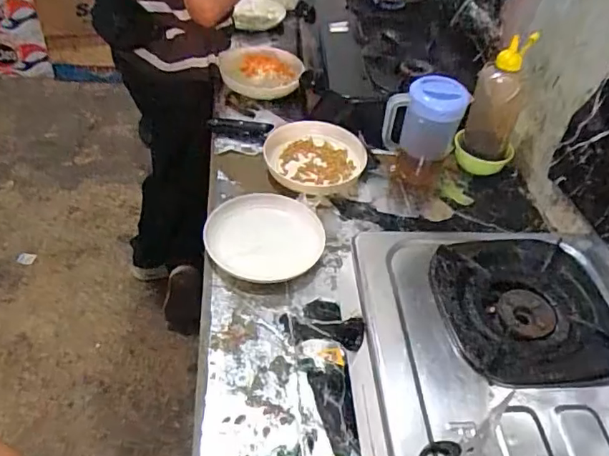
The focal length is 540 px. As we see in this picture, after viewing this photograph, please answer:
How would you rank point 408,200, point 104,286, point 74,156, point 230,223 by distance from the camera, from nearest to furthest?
point 230,223, point 408,200, point 104,286, point 74,156

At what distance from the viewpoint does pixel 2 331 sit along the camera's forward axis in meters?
1.51

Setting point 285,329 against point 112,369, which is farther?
point 112,369

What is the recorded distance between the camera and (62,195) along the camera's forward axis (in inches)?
72.42

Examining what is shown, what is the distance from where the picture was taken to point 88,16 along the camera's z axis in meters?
1.91

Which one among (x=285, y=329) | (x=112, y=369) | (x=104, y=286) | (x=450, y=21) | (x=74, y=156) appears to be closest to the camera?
(x=285, y=329)

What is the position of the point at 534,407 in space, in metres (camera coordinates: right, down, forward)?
(0.254, 0.197, 0.591)

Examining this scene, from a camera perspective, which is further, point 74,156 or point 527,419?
point 74,156

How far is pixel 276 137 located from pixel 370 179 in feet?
0.65

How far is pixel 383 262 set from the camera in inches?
27.48

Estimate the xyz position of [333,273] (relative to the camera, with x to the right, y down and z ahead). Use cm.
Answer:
(4.5, 7.1, 84.1)

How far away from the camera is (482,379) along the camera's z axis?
601mm

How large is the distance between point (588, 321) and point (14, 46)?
2179 millimetres

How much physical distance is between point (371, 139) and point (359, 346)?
1.554 ft

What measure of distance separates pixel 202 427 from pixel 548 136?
76.8cm

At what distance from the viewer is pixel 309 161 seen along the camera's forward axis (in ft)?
3.31

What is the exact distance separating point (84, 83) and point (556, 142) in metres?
1.84

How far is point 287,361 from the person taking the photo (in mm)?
732

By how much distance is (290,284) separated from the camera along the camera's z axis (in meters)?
0.81

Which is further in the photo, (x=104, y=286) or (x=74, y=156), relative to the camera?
(x=74, y=156)

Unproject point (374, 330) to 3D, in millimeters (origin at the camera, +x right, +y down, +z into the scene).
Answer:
(85, 124, 651)

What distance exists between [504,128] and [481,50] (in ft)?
0.77

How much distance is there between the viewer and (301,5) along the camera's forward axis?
4.342 feet
